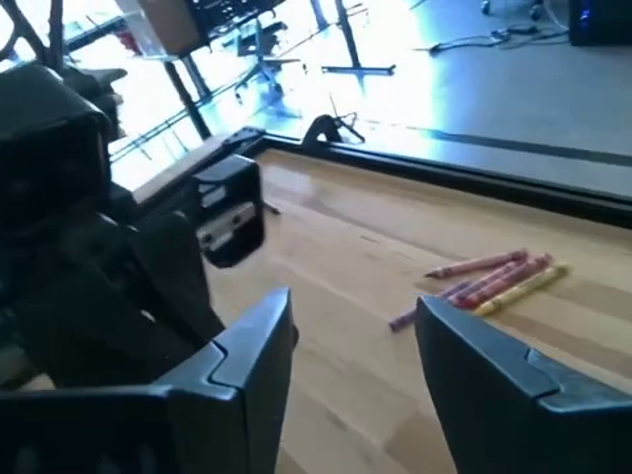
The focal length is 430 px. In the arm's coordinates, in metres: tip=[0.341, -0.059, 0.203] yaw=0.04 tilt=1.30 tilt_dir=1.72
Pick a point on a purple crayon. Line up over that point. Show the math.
Purple crayon: pixel (404, 320)
Going straight down, the gripper lands: below the picture
Error right in the picture: about -0.014 m
Error up in the picture: about 0.174 m
Picture right, in the arm's axes = (cos(yaw), sin(yaw)) = (cos(0.04), sin(0.04)) = (0.999, 0.040)
Picture up, in the arm's axes = (-sin(yaw), cos(yaw)) = (-0.040, 0.999)
Move = error right * picture right + error up * picture up = -0.014 * (0.999, 0.040) + 0.174 * (-0.040, 0.999) = (-0.021, 0.173) m
New position = tip + move = (0.341, -0.059) + (-0.021, 0.173) = (0.320, 0.114) m
Distance to move = sqrt((-0.021)^2 + 0.173^2) = 0.174 m
Lined up before moving (within 0.02 m)? 0.174 >= 0.02, so no
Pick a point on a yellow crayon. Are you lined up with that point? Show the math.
Yellow crayon: pixel (557, 270)
Going straight down, the gripper lands: below the picture
Error right in the picture: about 0.119 m
Error up in the picture: about 0.190 m
Picture right, in the arm's axes = (cos(yaw), sin(yaw)) = (cos(0.04), sin(0.04)) = (0.999, 0.040)
Picture up, in the arm's axes = (-sin(yaw), cos(yaw)) = (-0.040, 0.999)
Move = error right * picture right + error up * picture up = 0.119 * (0.999, 0.040) + 0.190 * (-0.040, 0.999) = (0.111, 0.195) m
New position = tip + move = (0.341, -0.059) + (0.111, 0.195) = (0.452, 0.136) m
Distance to move = sqrt(0.111^2 + 0.195^2) = 0.224 m
Lined up (within 0.02 m)? 0.224 >= 0.02, so no
